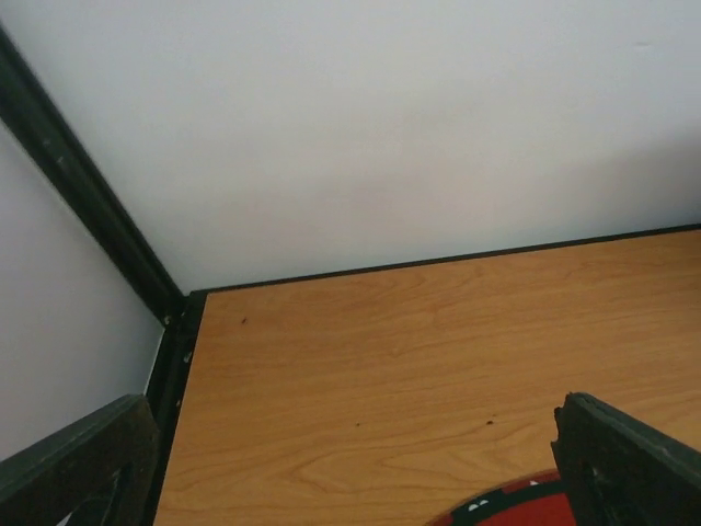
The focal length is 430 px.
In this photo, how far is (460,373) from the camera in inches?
14.45

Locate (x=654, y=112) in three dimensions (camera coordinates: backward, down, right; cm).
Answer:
(-35.4, -12.7, 25.7)

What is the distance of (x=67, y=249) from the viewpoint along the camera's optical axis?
0.368m

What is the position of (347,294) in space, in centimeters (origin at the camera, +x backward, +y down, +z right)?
(-44.5, 3.1, 0.1)

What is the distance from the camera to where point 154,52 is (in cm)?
30.4

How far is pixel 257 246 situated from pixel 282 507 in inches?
9.72

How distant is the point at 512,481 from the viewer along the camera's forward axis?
304mm

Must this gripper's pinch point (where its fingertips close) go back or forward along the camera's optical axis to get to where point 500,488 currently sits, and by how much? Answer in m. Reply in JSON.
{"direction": "forward", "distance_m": 0.207}

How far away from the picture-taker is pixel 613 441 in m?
0.073

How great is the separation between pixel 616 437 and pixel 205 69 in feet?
1.095

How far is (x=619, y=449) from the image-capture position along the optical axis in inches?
2.84

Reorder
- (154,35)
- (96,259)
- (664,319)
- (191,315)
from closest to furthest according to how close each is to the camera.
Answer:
(154,35) < (664,319) < (96,259) < (191,315)

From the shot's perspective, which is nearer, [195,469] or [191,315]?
[195,469]

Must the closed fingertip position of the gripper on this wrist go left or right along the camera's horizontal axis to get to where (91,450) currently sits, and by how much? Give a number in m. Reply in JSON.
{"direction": "left", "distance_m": 0.046}

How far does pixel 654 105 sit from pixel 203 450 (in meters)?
0.469

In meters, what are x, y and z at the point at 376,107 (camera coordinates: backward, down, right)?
(-0.342, -0.125, 0.023)

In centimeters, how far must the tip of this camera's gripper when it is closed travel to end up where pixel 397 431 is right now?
26.8

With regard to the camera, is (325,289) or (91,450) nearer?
(91,450)

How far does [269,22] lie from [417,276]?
10.58 inches

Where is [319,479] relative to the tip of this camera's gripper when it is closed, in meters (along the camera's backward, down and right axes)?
(-0.229, 0.128, -0.022)

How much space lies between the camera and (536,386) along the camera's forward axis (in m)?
0.349

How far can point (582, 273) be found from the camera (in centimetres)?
42.1

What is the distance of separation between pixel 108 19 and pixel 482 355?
0.383 metres

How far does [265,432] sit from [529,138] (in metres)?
0.336

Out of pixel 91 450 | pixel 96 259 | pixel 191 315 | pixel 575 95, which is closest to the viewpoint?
pixel 91 450

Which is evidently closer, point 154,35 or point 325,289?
point 154,35

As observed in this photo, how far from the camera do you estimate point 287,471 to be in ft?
1.086
